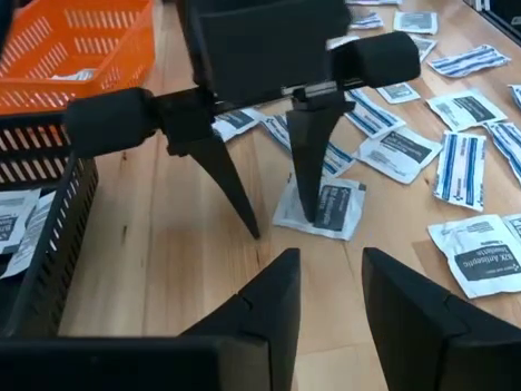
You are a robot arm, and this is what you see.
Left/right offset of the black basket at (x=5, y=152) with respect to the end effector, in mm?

left by 206 mm

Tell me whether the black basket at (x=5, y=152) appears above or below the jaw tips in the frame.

above

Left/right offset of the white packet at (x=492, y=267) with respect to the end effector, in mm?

right by 108 mm

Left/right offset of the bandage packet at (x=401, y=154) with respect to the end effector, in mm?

right by 69 mm

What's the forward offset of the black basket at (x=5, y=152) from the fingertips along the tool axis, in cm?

about 13.6 cm

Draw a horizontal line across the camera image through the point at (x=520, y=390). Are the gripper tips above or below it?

above

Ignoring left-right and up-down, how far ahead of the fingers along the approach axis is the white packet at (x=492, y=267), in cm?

about 9.8 cm

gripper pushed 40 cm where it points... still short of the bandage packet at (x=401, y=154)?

no

